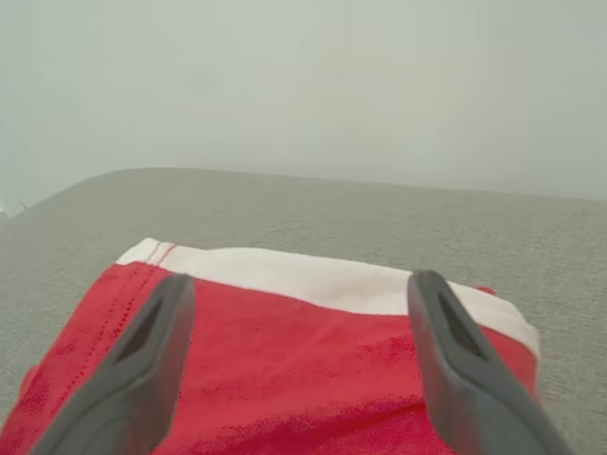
What's the distance to the spot at pixel x=287, y=102 from the camera position? In cm, please. Just the number.
60.4
So how far away from us is the spot at pixel x=52, y=221 in this picture? In cm, please. Just the number.
51.7
Would you say the spot at pixel x=544, y=93 or the spot at pixel x=450, y=207 is farther from the camera?
spot at pixel x=544, y=93
Compute the depth of the spot at pixel x=224, y=68 in camera coordinates. In cm, please. Just the number.
62.9
What's the distance between the spot at pixel x=450, y=207 and the spot at pixel x=287, y=102? In cm, please. Just the number.
29.1
